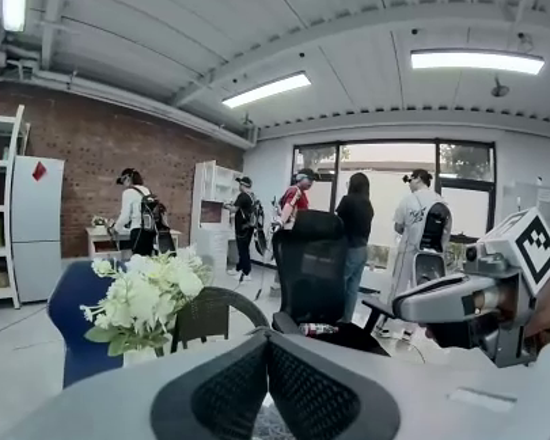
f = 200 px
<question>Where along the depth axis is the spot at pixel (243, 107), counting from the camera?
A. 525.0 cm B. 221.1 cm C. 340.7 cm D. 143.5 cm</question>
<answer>C</answer>
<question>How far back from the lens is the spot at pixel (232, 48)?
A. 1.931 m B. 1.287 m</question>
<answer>A</answer>
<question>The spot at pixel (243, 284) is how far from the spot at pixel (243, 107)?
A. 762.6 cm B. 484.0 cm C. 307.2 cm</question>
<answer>C</answer>
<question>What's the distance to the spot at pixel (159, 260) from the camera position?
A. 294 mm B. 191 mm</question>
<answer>A</answer>
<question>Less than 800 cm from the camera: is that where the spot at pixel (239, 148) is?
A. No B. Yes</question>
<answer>B</answer>
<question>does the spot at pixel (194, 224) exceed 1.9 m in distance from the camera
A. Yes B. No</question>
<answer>A</answer>
